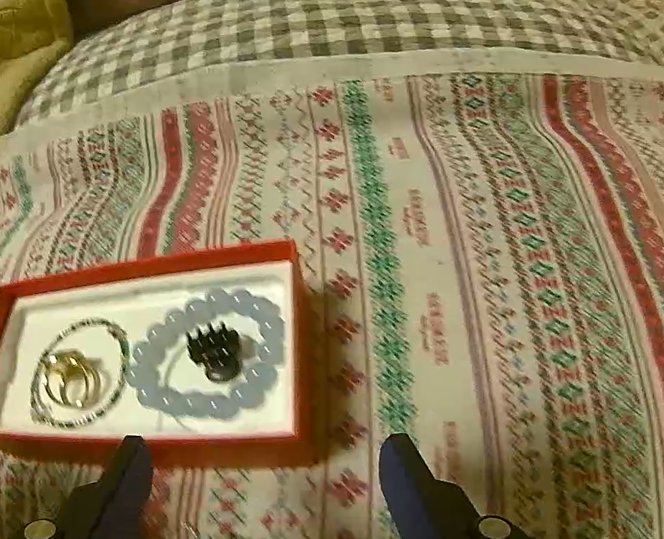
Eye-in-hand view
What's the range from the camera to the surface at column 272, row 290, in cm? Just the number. 20.6
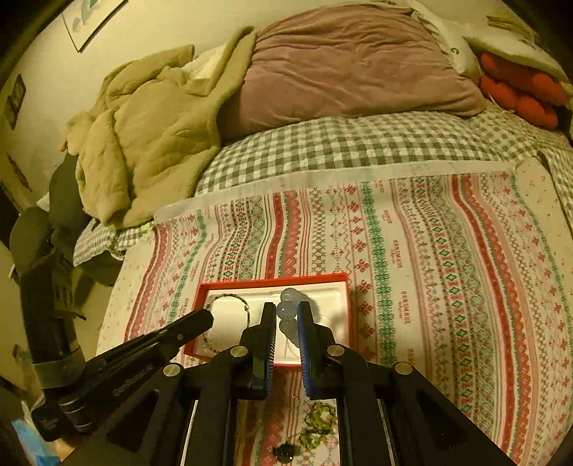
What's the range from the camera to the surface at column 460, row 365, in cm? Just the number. 15.9
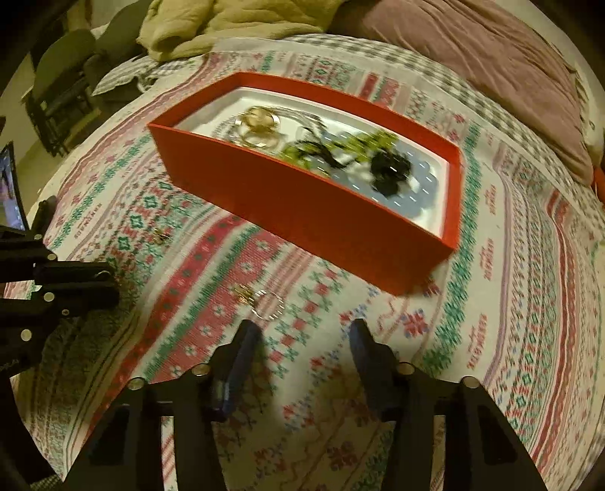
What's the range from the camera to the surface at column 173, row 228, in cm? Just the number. 13.3
